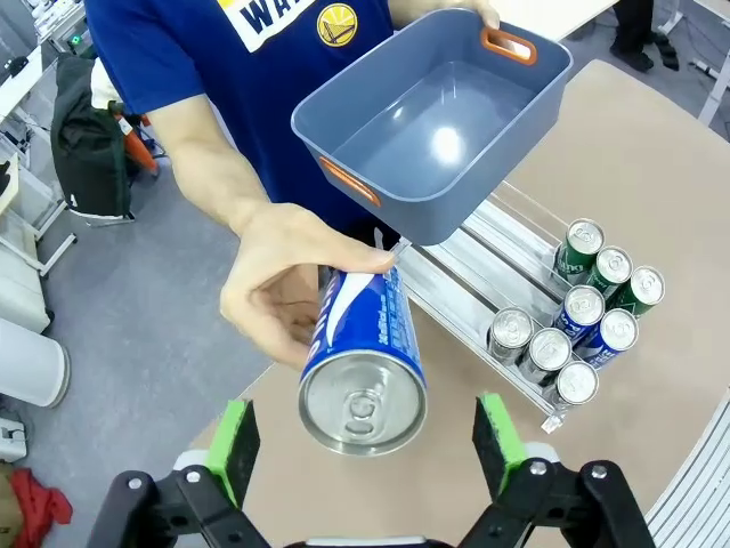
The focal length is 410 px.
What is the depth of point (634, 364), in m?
0.521
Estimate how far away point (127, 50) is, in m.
0.386
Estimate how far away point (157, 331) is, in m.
1.754
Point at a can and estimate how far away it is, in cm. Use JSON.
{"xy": [363, 354], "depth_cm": 16.9}
